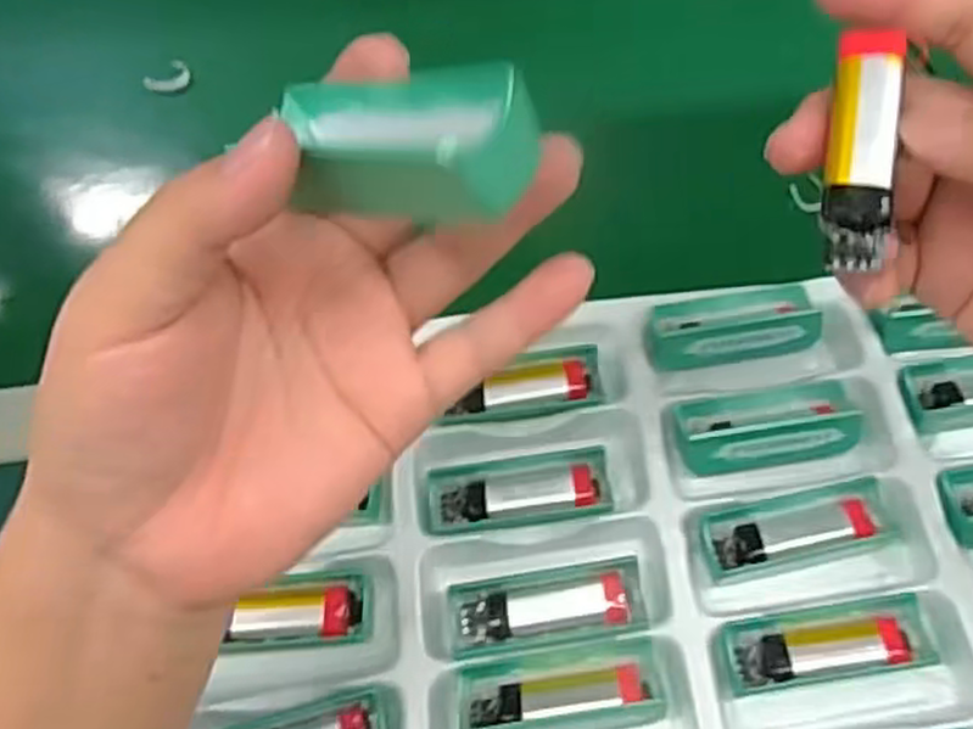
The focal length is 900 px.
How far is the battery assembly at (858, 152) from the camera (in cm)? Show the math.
Endpoints: (872, 29), (852, 272)
Real size ≈ 6.4 cm
Size in pixels = √((872 - 852)² + (272 - 29)²) = 244 px
Distance from the camera = focal length × real size / size in pixels = 900 × 6.4 / 244 = 23.6 cm
